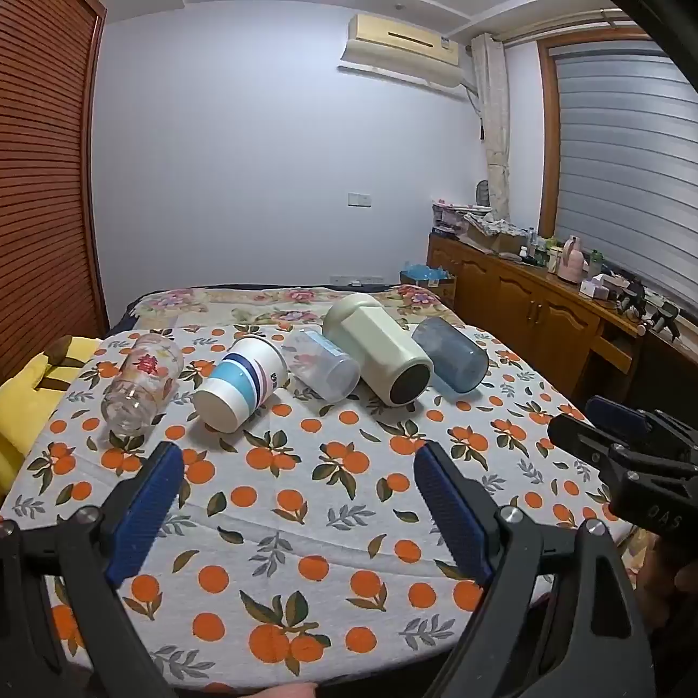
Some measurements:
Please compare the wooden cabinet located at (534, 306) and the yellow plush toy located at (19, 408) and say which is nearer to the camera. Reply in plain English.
Measured from the camera, the closer of the wooden cabinet located at (534, 306) and the yellow plush toy located at (19, 408) is the yellow plush toy.

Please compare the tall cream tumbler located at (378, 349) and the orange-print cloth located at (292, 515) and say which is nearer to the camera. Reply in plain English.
Measured from the camera, the closer of the tall cream tumbler located at (378, 349) and the orange-print cloth located at (292, 515) is the orange-print cloth.

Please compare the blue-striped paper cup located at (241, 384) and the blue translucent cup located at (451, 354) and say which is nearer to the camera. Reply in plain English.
Measured from the camera, the closer of the blue-striped paper cup located at (241, 384) and the blue translucent cup located at (451, 354) is the blue-striped paper cup.

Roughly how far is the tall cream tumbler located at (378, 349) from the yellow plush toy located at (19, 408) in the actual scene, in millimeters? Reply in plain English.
A straight line from the tall cream tumbler located at (378, 349) to the yellow plush toy located at (19, 408) would be 552 mm long.

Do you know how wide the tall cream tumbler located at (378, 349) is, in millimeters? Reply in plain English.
The tall cream tumbler located at (378, 349) is roughly 65 mm across.

